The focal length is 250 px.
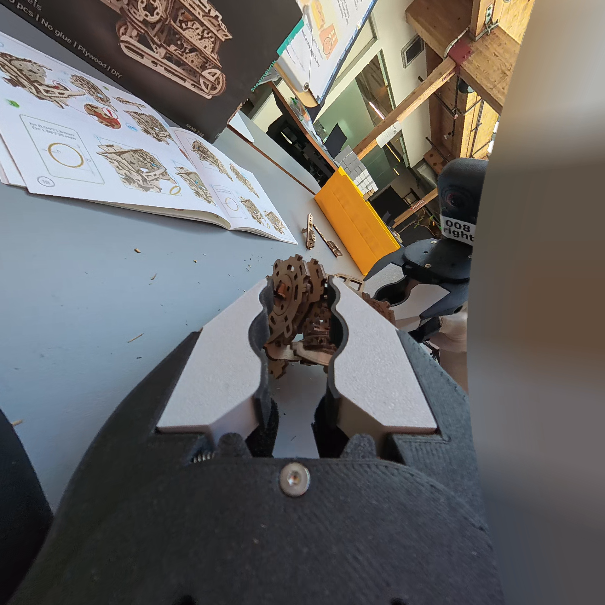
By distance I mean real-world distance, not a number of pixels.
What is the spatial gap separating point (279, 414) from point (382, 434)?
0.409ft

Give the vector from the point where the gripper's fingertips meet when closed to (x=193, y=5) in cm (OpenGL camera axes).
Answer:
(-9.5, 24.6, -7.0)

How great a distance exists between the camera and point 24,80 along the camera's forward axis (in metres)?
0.157

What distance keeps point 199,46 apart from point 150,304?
0.892 ft

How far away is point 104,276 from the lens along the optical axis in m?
0.133

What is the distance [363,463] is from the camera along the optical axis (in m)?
0.053

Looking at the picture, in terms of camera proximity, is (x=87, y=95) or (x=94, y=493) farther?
(x=87, y=95)

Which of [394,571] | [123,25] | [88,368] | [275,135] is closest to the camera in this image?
[394,571]

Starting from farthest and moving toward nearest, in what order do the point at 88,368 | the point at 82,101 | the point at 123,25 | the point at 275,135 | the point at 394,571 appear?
the point at 275,135, the point at 123,25, the point at 82,101, the point at 88,368, the point at 394,571

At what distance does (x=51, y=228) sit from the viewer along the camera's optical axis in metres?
0.126

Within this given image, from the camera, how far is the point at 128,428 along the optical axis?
63 mm

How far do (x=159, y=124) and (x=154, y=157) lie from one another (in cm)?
6.5

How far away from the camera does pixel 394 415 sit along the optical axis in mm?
65

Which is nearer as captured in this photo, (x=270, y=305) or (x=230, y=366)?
(x=230, y=366)

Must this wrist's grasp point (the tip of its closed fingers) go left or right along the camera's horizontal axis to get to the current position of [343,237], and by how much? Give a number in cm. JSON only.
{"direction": "right", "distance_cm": 10.7}

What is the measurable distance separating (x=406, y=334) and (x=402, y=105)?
5.454 metres

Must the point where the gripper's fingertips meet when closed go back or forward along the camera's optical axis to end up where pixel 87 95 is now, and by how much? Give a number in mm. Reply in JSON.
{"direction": "forward", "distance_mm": 37}

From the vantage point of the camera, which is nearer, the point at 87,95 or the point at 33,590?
the point at 33,590

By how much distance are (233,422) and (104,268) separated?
122 mm

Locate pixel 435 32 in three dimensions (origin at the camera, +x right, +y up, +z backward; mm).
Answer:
(2050, 4141, -3899)

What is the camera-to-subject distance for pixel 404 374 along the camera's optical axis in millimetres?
77

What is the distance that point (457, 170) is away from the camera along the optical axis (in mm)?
207

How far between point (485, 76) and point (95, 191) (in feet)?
17.870

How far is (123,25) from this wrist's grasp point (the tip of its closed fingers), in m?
0.277

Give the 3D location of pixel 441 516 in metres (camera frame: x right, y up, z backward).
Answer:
(0.025, -0.038, -0.045)

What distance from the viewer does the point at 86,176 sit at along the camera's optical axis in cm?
15.3

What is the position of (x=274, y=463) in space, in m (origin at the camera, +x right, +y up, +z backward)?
(-0.006, -0.033, -0.053)
